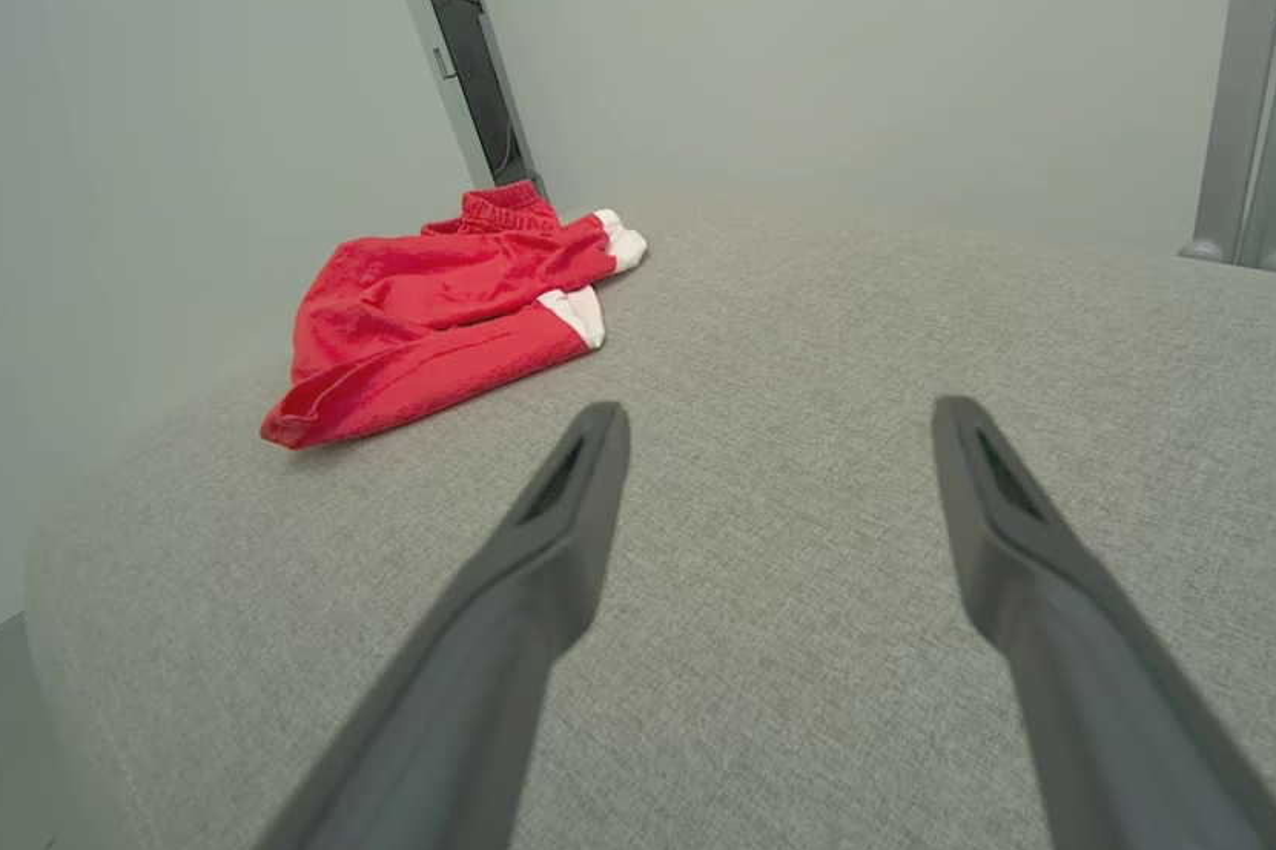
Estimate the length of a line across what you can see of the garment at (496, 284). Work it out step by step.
Physical size ≈ 21.6 cm
Edges: (292, 365), (633, 231)
Apparent size = √((633 - 292)² + (365 - 231)²) = 366 px
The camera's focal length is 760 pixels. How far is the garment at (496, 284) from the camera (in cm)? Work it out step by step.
Depth = focal length × physical size / apparent size = 760 × 21.6 / 366 = 44.9 cm
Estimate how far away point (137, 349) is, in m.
0.784
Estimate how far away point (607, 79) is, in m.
1.072
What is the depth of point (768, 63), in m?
0.889
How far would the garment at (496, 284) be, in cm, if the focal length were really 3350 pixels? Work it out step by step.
Depth = focal length × physical size / apparent size = 3350 × 21.6 / 366 = 197.7 cm
